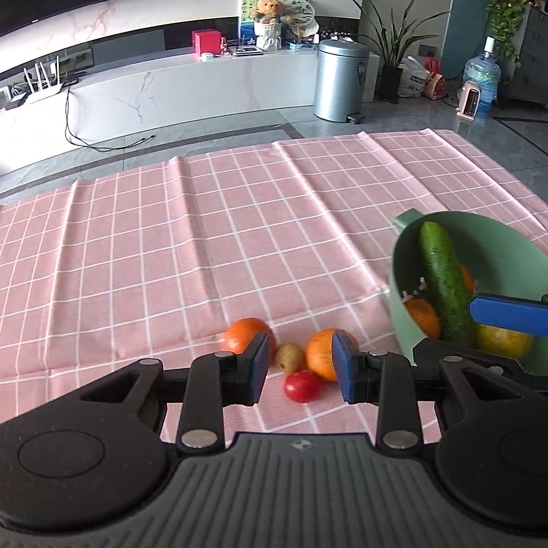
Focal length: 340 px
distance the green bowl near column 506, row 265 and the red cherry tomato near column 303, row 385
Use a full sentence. The segment joining the green bowl near column 506, row 265 and the red cherry tomato near column 303, row 385 has a length of 25.5 centimeters.
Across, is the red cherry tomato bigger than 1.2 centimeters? yes
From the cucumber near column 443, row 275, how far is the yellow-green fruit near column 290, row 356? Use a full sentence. Measured in 3D, the distance from the cucumber near column 443, row 275 to the yellow-green fruit near column 290, row 356 is 15.1 centimeters.
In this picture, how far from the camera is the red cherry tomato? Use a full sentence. In camera coordinates, the red cherry tomato has a depth of 25.3 centimeters.
